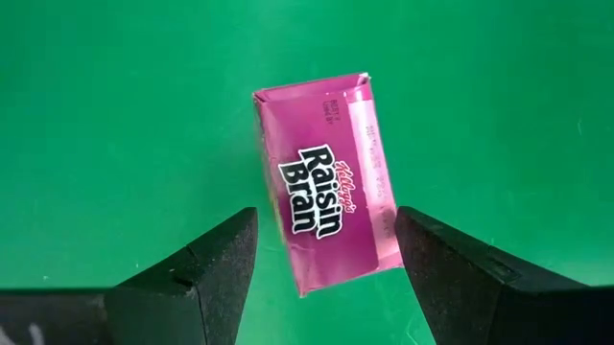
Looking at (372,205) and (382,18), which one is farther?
(382,18)

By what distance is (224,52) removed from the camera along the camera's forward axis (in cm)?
21.6

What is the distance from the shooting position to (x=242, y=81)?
0.218m

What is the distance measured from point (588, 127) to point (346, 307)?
23.3cm

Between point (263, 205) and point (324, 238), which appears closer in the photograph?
point (324, 238)

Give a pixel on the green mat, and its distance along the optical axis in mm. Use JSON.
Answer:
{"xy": [116, 105], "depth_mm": 213}

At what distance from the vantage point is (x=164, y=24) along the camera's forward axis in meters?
0.211

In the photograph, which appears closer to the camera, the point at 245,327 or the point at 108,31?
the point at 108,31

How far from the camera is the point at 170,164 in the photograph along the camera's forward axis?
0.719ft

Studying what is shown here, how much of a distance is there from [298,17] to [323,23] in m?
0.018

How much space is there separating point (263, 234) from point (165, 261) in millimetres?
163

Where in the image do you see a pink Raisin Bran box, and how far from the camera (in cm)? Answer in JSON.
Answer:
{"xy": [326, 182], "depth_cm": 10.1}

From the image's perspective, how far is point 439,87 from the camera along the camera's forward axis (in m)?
0.228

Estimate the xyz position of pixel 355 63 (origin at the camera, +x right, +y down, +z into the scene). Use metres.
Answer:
(0.036, -0.076, 0.222)

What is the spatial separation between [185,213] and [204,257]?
0.548ft

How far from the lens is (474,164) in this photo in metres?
0.235

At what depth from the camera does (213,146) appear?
0.723 ft

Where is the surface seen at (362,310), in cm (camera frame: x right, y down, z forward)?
(4.4, 10.9, 23.9)

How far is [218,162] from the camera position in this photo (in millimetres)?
221
